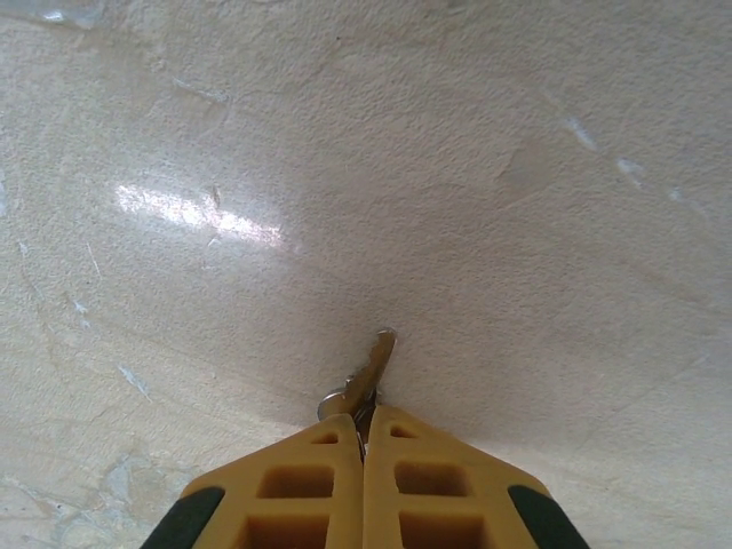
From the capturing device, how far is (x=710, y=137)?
0.204 ft

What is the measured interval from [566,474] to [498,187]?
0.068 m

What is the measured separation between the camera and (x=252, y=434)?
0.333 feet

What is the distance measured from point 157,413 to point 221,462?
2.0 centimetres

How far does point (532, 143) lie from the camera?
0.065m

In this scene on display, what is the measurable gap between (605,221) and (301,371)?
0.200ft

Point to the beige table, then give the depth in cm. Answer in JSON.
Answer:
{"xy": [515, 172], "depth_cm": 6.7}

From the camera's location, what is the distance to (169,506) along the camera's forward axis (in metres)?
0.119

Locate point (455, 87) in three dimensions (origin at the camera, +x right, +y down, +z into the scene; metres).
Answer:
(0.013, -0.026, 0.062)

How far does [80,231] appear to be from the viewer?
0.264ft

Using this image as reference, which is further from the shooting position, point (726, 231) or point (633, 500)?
point (633, 500)

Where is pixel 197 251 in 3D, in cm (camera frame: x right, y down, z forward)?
(-2.9, -0.4, 8.0)

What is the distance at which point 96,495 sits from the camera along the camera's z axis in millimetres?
120

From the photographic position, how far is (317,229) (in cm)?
7.5

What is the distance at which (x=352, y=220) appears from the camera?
0.242 ft

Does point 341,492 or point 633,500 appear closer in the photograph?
point 341,492

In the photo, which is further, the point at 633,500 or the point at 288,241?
the point at 633,500

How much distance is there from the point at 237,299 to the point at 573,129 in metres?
0.062

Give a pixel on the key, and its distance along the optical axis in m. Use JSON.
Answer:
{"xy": [371, 368], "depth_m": 0.088}
